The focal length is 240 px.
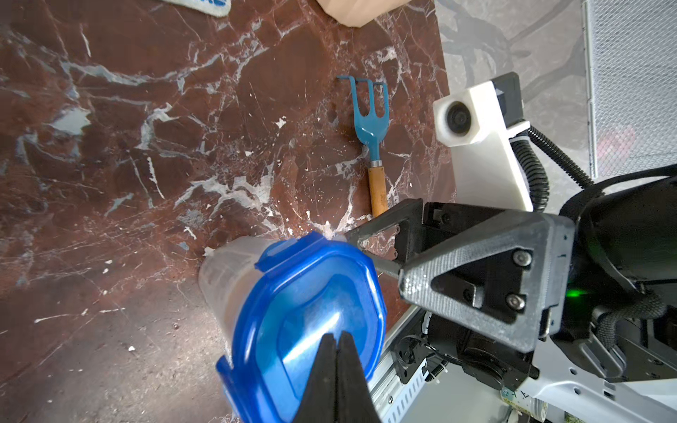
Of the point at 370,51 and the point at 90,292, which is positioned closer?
the point at 90,292

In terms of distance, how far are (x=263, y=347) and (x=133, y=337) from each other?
157mm

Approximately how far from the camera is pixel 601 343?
177 mm

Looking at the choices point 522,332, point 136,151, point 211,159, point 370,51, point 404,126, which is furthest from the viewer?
point 404,126

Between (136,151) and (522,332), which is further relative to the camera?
(136,151)

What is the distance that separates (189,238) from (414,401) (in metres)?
0.43

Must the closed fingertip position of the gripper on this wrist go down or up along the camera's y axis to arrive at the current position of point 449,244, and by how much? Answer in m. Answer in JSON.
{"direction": "up", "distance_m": 0.034}

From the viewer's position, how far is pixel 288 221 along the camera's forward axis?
0.26 meters

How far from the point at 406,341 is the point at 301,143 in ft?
1.07

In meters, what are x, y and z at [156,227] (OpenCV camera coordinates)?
(-0.144, 0.013, 0.190)

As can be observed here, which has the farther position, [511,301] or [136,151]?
[136,151]

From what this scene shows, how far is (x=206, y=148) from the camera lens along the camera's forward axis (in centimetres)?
21.3

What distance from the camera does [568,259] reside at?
131 millimetres

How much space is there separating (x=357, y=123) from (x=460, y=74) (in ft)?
1.25

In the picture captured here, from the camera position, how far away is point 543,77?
0.44m

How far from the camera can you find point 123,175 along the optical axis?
178mm

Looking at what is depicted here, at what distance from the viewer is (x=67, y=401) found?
160 millimetres

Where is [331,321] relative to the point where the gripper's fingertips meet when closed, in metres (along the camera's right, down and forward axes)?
(-0.003, 0.000, 0.019)

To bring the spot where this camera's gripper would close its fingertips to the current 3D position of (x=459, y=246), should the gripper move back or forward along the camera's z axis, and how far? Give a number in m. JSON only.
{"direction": "forward", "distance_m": 0.022}

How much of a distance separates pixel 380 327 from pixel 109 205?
0.21m

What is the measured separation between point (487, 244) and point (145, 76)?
262 mm

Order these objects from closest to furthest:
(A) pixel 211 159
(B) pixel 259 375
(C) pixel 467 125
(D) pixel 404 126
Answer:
1. (B) pixel 259 375
2. (C) pixel 467 125
3. (A) pixel 211 159
4. (D) pixel 404 126

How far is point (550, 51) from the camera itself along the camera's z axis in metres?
0.42

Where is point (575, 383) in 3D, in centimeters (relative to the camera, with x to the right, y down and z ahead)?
(26.5, 17.9, 26.1)

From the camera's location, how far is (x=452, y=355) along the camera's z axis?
1.190 ft

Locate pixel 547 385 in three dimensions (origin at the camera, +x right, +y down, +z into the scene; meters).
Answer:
(0.244, 0.190, 0.274)

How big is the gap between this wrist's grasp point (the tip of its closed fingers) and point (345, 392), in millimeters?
30
